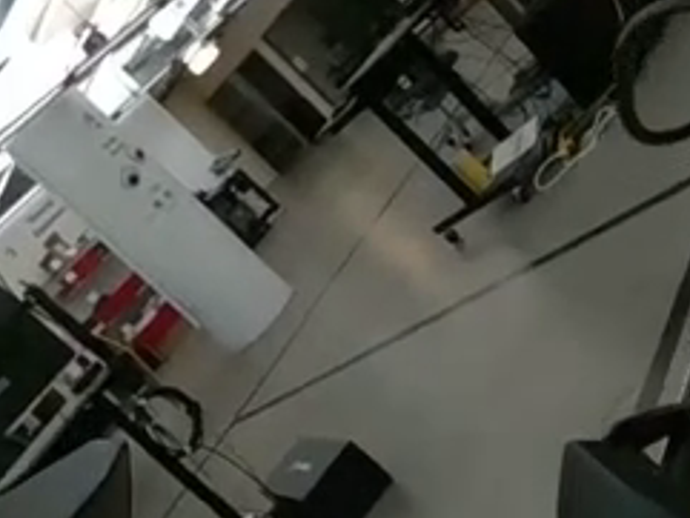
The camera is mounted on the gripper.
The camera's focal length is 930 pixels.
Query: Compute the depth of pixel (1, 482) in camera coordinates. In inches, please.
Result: 120.5 inches.
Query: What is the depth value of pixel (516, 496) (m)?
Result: 2.608 metres.
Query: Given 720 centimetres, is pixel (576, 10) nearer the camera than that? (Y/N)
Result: Y.
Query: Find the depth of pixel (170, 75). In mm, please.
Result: 5287 millimetres.
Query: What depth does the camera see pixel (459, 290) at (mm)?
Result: 4211 millimetres.
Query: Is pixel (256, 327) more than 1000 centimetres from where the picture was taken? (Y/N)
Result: N.
